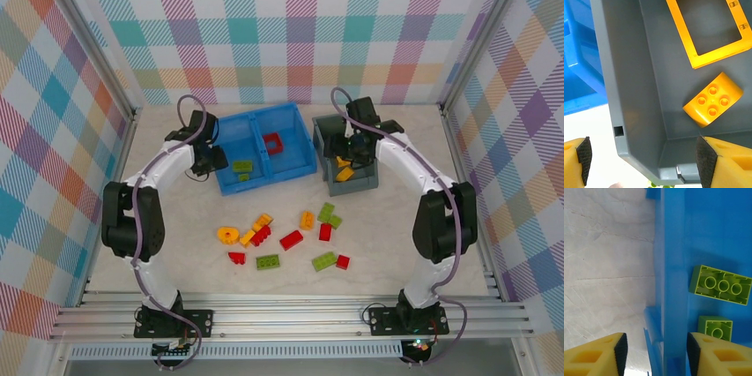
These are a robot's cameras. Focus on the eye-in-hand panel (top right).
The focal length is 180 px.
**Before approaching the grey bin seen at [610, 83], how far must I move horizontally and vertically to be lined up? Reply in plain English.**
It needs 0.023 metres left and 0.012 metres up.

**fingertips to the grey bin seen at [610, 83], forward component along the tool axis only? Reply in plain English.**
0.047 metres along the approach axis.

